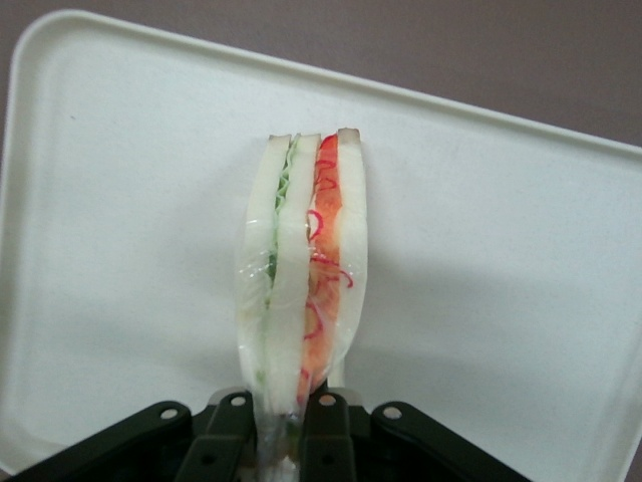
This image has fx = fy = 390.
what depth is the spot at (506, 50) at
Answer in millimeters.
I'd estimate 202 mm.
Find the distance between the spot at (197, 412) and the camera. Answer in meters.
Looks like 0.232 m.
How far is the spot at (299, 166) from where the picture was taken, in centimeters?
Roughly 17.3 cm from the viewpoint.
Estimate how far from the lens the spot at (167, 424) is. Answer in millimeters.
The spot at (167, 424) sits about 104 mm away.
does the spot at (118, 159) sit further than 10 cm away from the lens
Yes.
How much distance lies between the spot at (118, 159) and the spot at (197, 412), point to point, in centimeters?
The distance is about 15.2 cm.
